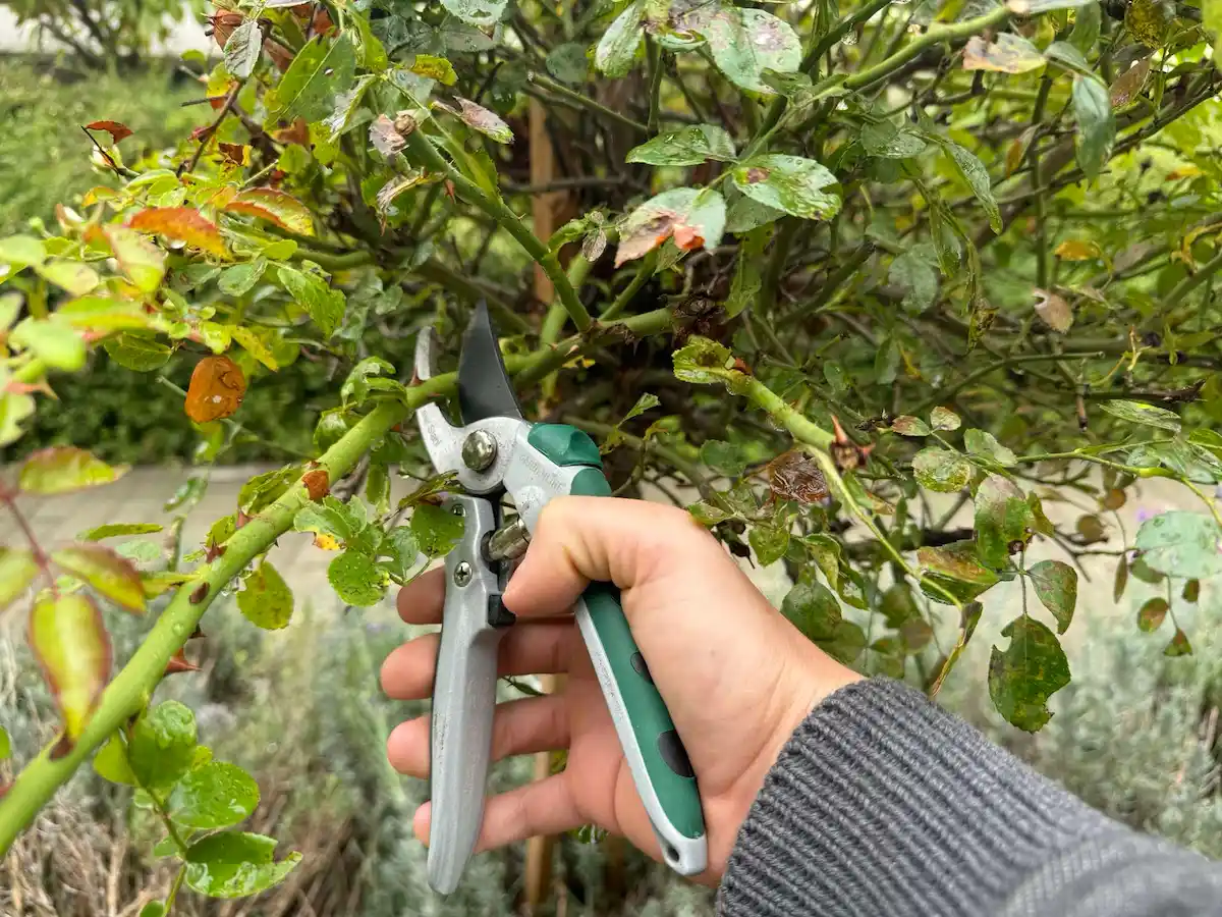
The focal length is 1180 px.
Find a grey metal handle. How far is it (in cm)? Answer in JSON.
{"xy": [464, 698], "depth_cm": 41.9}
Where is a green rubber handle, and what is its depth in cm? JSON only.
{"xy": [630, 681], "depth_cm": 36.6}
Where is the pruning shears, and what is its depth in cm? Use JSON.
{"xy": [484, 616], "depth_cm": 41.6}
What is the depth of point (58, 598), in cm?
24.0
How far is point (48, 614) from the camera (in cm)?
23.8
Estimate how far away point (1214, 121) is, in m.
0.460
